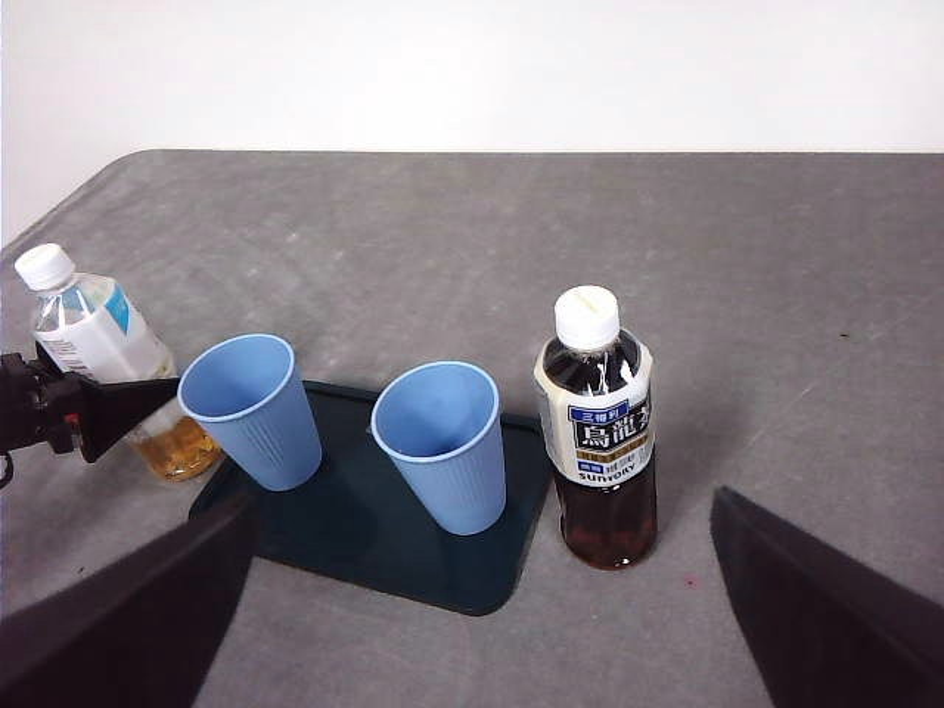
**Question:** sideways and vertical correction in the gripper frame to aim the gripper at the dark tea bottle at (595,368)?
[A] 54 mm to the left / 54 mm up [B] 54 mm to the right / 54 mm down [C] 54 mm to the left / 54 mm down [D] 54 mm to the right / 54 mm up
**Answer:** [B]

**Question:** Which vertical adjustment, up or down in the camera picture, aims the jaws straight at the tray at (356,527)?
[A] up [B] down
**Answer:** [B]

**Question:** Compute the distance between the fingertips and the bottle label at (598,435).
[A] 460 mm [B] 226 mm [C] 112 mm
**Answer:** [B]

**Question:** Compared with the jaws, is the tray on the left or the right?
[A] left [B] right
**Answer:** [A]

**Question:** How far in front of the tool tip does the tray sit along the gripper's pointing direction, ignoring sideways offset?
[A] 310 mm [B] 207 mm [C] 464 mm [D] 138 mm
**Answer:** [A]

